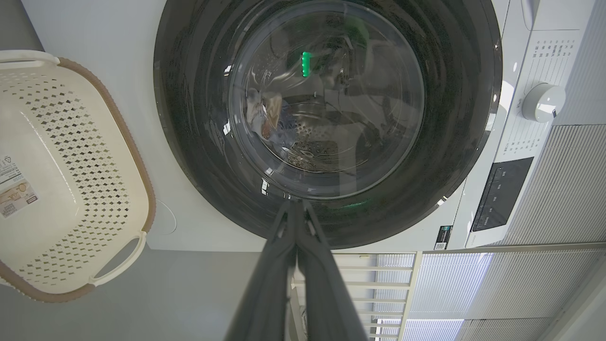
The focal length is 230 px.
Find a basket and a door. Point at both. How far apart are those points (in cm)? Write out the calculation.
Basket: pixel (71, 156), depth ≈ 38.8 cm
Door: pixel (198, 156), depth ≈ 36.6 cm
Offset across the image ≈ 23.7 cm
Depth offset = 38.8 - 36.6 = 2.2 cm
Total distance = √(offset across the image² + depth offset²) = √(23.7² + 2.2²) = 23.8 cm
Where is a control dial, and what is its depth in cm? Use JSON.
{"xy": [542, 101], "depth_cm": 30.0}
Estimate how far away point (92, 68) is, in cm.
35.2
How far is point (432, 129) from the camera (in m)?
0.33
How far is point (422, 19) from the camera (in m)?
0.27
